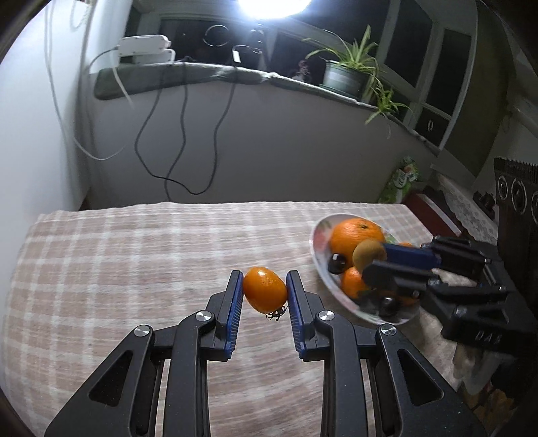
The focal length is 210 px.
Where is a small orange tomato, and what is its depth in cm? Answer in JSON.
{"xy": [265, 293], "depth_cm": 10.9}
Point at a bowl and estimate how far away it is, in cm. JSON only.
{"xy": [318, 255], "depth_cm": 22.5}
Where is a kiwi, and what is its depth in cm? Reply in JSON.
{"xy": [368, 253], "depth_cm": 12.6}
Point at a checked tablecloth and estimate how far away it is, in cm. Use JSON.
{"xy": [135, 262], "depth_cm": 19.2}
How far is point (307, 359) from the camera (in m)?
0.07
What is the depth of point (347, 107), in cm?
54.2
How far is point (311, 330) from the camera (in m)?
0.07
